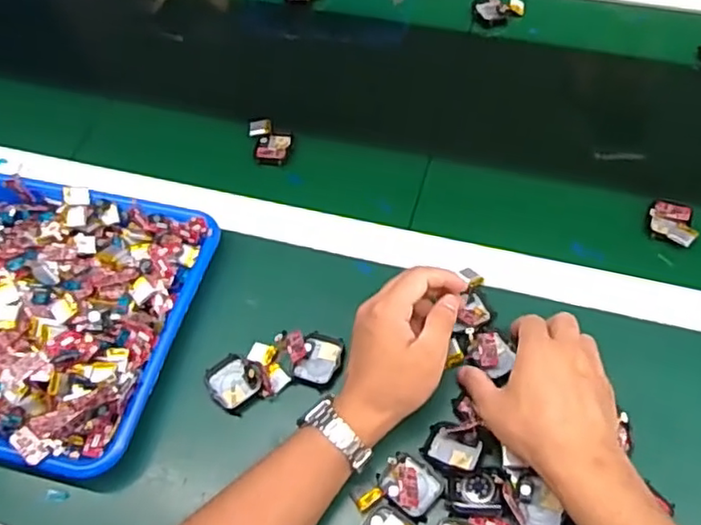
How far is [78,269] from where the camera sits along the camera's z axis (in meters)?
0.544

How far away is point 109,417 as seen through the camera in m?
0.493

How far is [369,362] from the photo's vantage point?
0.443 m

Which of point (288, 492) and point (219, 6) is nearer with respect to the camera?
point (288, 492)

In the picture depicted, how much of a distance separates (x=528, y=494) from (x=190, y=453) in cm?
25.8

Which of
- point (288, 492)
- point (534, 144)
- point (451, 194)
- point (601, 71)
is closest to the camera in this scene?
point (288, 492)

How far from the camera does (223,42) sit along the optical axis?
1447 millimetres

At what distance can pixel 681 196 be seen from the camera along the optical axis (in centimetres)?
117.5

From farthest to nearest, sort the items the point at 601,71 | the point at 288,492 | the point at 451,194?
1. the point at 601,71
2. the point at 451,194
3. the point at 288,492

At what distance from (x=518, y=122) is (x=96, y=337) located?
0.989 m

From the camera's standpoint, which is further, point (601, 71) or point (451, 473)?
point (601, 71)

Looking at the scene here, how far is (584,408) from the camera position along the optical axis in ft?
1.323

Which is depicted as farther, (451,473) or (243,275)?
(243,275)

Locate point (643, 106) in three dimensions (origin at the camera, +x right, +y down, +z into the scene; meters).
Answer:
(0.548, -0.290, 1.169)

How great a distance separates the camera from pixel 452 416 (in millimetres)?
484

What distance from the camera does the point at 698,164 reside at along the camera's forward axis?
1.133 meters

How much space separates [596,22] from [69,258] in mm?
638

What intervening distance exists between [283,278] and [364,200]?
0.117m

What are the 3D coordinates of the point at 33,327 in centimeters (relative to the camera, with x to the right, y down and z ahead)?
(-25.5, 5.4, 51.5)

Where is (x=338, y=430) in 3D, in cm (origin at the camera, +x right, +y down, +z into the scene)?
(-0.8, 11.8, 43.2)

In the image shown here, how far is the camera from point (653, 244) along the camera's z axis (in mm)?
572

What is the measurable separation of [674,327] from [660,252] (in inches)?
3.42

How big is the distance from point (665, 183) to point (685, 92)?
0.166 meters
